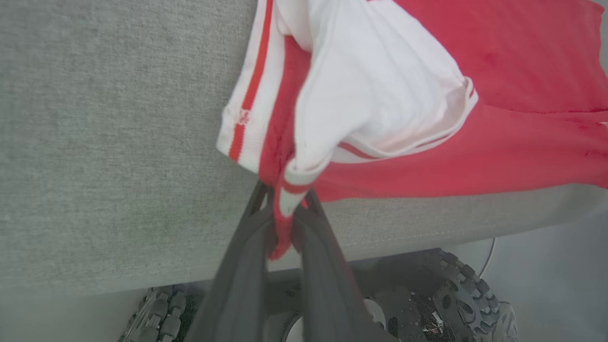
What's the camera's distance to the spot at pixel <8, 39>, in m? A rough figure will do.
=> ~0.10 m
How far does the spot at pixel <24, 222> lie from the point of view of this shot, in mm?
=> ~110 mm
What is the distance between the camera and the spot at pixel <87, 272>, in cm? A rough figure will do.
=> ~13 cm
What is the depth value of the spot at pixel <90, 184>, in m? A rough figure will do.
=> ~0.12 m
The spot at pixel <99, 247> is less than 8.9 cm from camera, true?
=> no
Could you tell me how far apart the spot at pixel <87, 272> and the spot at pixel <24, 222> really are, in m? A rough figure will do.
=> ~0.04 m
